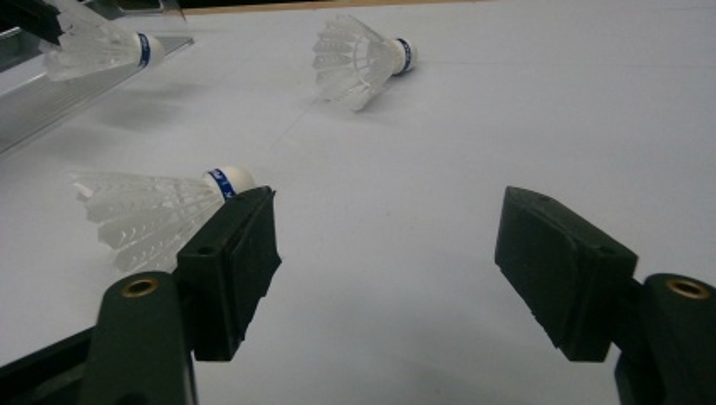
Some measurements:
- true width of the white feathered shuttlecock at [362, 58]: 5.8 cm.
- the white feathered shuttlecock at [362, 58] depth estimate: 26.0 cm.
